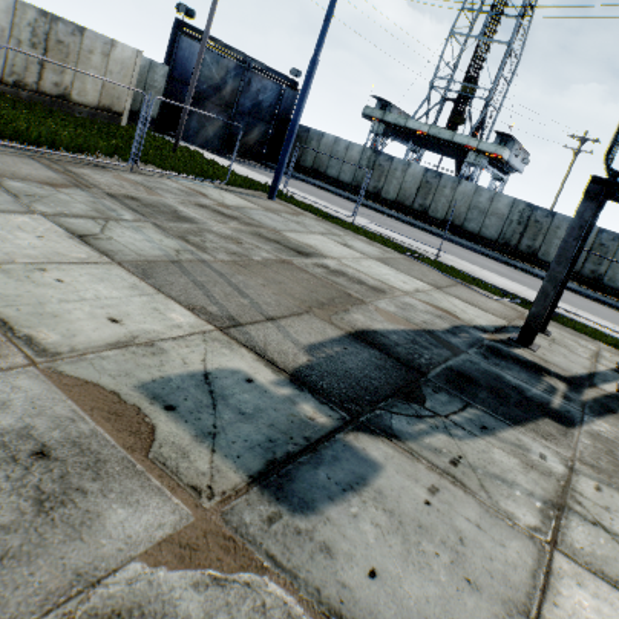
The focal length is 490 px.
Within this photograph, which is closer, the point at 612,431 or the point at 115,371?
the point at 115,371

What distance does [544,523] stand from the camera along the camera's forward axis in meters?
4.38

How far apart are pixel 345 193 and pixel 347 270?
22390 millimetres

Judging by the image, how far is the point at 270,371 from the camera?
212 inches

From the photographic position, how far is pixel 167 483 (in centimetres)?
347

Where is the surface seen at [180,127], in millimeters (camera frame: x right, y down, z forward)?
(-5055, -7212, 19147)

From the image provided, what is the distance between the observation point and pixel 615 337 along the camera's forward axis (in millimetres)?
14384

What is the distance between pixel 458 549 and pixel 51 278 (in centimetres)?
503

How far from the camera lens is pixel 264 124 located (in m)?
33.6

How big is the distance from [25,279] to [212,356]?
224 centimetres

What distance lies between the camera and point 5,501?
2973 mm

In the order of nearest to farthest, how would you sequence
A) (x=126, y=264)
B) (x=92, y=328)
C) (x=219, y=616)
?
(x=219, y=616) < (x=92, y=328) < (x=126, y=264)

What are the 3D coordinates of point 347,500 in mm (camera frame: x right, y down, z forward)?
(299, 1429, 3859)

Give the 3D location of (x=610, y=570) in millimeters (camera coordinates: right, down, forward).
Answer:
(2474, 2121, 4049)

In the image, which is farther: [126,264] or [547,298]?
[547,298]

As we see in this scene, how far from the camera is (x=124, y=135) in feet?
61.9

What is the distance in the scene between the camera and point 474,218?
29601mm

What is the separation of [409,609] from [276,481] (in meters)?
1.22

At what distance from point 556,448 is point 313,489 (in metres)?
3.61

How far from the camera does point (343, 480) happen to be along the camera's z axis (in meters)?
4.07

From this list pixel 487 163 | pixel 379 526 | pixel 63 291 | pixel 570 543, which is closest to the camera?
pixel 379 526

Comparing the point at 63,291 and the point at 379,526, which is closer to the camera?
the point at 379,526

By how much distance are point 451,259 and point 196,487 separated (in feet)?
55.4
